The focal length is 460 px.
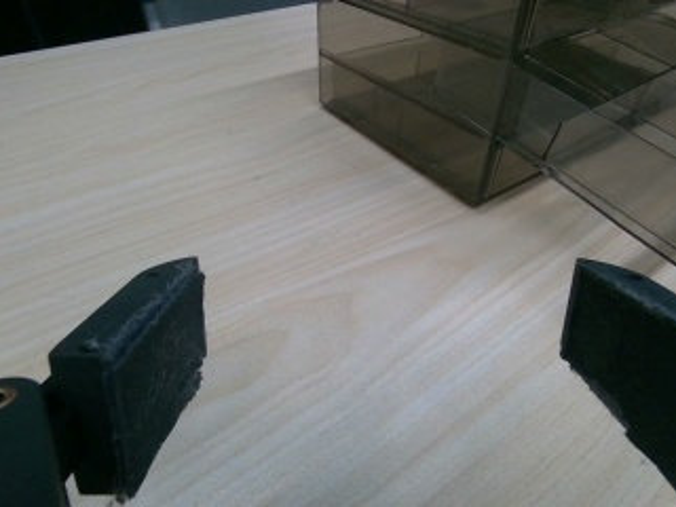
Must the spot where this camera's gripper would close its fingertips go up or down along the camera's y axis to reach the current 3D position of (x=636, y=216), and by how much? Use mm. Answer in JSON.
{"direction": "up", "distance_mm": 22}

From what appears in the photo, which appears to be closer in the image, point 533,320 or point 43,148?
point 533,320

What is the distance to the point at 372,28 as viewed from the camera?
237 millimetres

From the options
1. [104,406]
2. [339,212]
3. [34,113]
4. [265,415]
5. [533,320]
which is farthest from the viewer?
[34,113]

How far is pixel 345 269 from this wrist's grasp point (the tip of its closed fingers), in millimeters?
84

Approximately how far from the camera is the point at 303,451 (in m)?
0.142

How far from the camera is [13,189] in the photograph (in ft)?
0.758

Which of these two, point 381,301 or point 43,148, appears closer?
point 381,301

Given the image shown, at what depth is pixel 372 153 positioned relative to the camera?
25.9 cm

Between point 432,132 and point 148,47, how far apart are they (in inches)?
9.96

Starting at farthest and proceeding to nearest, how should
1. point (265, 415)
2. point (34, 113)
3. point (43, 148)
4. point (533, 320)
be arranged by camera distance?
point (34, 113) > point (43, 148) > point (533, 320) > point (265, 415)

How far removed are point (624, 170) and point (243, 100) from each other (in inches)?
8.76

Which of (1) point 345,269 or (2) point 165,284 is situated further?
(1) point 345,269

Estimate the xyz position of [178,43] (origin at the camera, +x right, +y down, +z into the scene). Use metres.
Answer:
(-0.126, -0.167, 0.364)

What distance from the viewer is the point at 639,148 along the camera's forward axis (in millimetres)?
170

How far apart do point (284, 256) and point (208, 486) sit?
0.315ft

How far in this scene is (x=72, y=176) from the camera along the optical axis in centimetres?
23.9

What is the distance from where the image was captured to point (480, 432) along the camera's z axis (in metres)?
0.147

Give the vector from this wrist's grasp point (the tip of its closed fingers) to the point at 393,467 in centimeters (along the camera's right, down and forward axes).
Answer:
(0.6, 5.8, 2.5)

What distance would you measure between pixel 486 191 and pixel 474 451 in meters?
0.123

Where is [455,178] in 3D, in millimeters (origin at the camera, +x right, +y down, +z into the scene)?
(59, -38, 230)

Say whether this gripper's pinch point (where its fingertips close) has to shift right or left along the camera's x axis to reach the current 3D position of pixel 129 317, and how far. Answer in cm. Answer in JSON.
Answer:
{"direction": "left", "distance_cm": 4.3}

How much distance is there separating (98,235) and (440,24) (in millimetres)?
181

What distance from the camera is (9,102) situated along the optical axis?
294mm

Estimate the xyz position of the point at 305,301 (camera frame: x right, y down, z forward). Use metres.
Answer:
(-0.013, 0.019, 0.184)

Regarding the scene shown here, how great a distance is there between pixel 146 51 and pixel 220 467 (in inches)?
12.82

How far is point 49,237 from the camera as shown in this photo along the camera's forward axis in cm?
20.8
